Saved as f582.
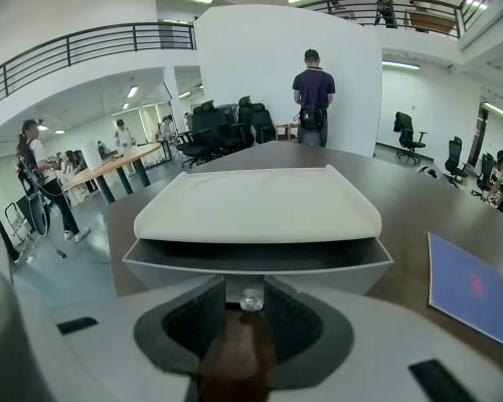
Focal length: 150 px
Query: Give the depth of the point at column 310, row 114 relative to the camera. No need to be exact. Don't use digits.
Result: five feet
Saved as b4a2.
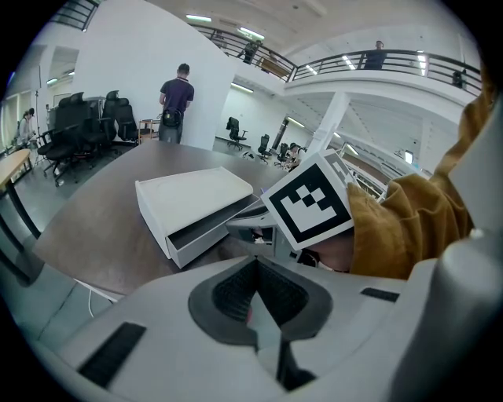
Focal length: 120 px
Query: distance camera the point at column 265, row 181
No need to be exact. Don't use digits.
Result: two feet
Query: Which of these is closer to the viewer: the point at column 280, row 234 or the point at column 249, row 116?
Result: the point at column 280, row 234
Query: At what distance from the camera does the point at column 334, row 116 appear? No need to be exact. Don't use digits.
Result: six feet
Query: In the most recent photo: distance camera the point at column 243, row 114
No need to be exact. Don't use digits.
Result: fifteen feet
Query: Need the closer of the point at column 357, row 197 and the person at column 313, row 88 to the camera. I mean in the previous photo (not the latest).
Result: the point at column 357, row 197
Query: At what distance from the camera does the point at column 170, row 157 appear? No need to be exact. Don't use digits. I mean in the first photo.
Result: twelve feet
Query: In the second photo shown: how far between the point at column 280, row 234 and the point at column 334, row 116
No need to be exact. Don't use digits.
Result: nine feet
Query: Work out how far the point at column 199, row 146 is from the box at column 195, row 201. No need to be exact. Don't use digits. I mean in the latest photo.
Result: nine feet
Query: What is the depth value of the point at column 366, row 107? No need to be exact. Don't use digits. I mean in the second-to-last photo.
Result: six feet
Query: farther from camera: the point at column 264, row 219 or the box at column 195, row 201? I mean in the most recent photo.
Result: the box at column 195, row 201
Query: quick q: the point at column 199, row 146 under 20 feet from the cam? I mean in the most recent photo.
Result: yep
